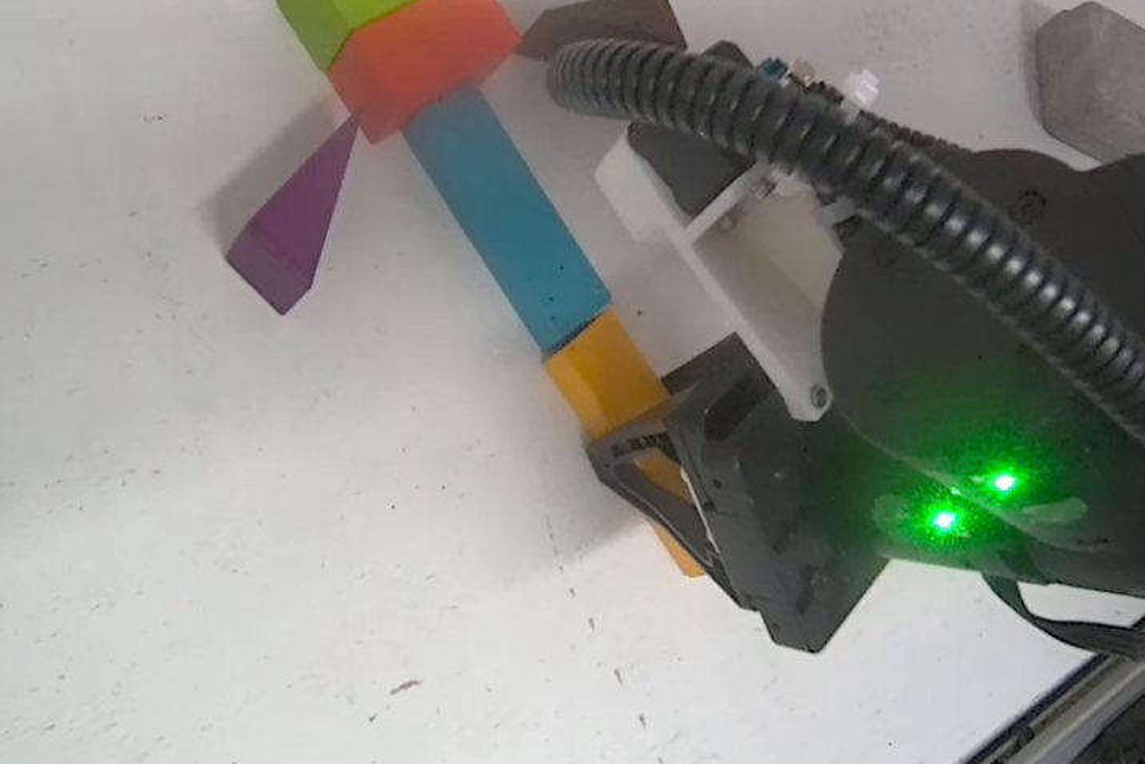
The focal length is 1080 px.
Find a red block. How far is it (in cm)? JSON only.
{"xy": [430, 50], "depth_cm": 36.8}
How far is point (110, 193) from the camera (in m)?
0.336
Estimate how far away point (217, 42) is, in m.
0.366
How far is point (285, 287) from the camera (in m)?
0.334
